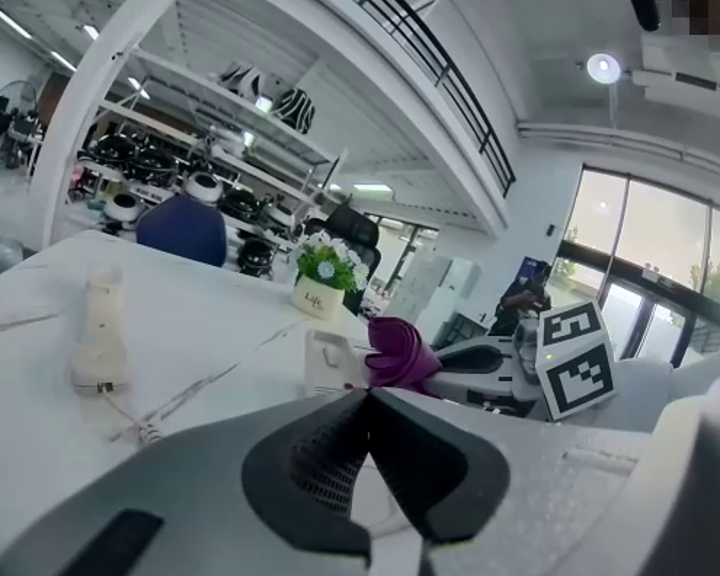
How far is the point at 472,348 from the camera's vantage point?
9.49 inches

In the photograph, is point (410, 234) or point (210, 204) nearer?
point (210, 204)

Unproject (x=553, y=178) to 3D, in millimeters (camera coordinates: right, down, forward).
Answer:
(3591, -2009, 2976)

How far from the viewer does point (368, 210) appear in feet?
17.677

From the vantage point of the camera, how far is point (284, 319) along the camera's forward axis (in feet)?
1.381

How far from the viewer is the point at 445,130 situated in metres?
2.071

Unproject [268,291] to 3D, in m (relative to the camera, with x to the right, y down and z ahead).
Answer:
(-0.225, 0.010, 0.519)

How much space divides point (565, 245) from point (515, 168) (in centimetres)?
181.6

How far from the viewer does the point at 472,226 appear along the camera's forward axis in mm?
3873

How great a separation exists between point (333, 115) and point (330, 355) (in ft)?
11.466

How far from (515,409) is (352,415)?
7.09 inches

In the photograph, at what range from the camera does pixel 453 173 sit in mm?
2448

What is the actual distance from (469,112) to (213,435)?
12.442 feet

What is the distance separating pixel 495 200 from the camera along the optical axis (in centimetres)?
297.8

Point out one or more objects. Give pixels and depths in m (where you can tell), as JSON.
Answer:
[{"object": "handset", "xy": [98, 330]}, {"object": "cloth", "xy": [400, 352], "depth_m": 0.229}]

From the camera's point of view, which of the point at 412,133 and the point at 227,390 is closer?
the point at 227,390

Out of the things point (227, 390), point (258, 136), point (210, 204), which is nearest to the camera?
point (227, 390)

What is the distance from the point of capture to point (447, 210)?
13.684 feet
